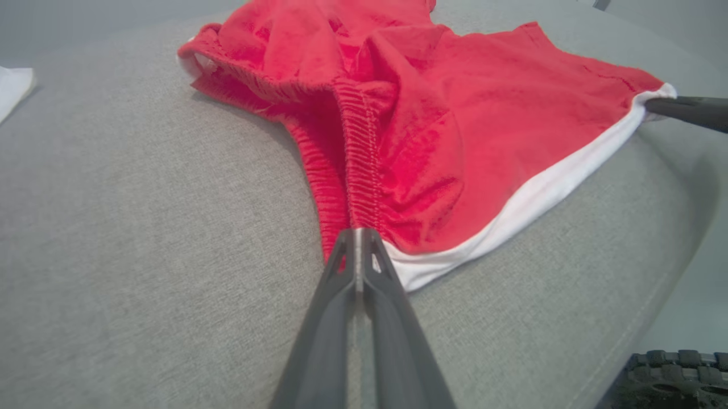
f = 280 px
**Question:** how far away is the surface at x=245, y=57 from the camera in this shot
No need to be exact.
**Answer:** ~0.19 m

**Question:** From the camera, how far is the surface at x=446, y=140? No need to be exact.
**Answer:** ~0.14 m

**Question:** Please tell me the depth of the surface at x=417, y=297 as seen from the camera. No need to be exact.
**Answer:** ~0.13 m

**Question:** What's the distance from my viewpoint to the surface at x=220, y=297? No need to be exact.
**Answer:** ~0.12 m

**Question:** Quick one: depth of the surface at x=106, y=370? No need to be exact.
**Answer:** ~0.10 m

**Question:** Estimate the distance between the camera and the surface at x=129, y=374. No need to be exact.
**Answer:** ~0.10 m

